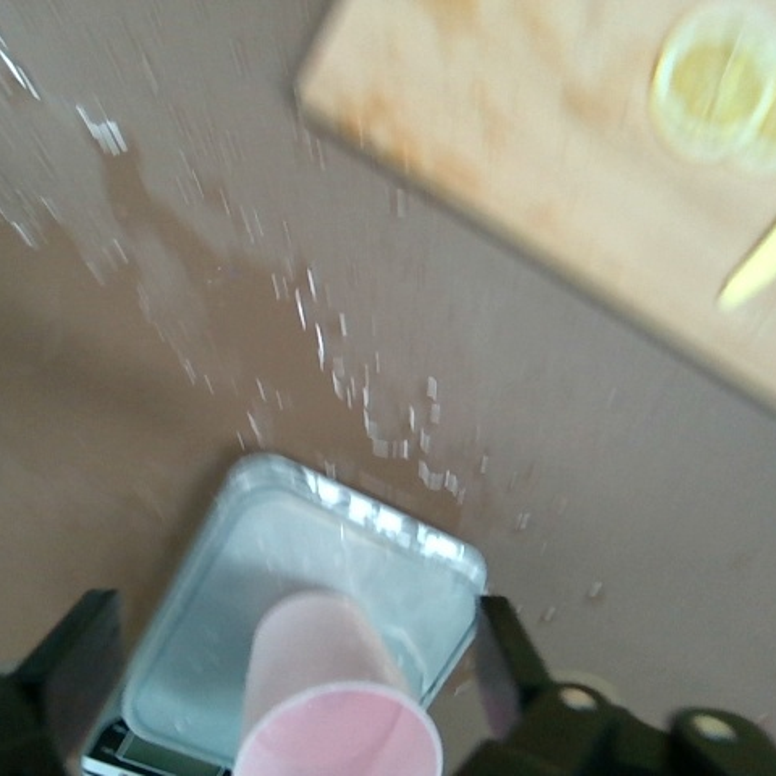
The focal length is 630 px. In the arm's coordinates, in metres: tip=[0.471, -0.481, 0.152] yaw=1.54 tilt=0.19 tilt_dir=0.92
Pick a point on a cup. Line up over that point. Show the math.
Cup: pixel (330, 710)
Going straight down, the gripper lands at: (272, 474)
Gap right in the image: about 0.015 m
Gap up in the image: about -0.069 m
Image right, in the arm's axes = (cos(yaw), sin(yaw)) = (cos(1.54), sin(1.54)) = (0.031, 1.000)
Image up, in the arm's axes = (-sin(yaw), cos(yaw)) = (-1.000, 0.031)
Move = gap right * image right + gap up * image up = 0.015 * (0.031, 1.000) + (-0.069) * (-1.000, 0.031) = (0.069, 0.013) m
New position = tip + move = (0.471, -0.481) + (0.069, 0.013) = (0.540, -0.468) m
Length of the move = sqrt(0.069^2 + 0.013^2) = 0.070 m
Already lined up (within 0.02 m)? 0.070 >= 0.02, so no
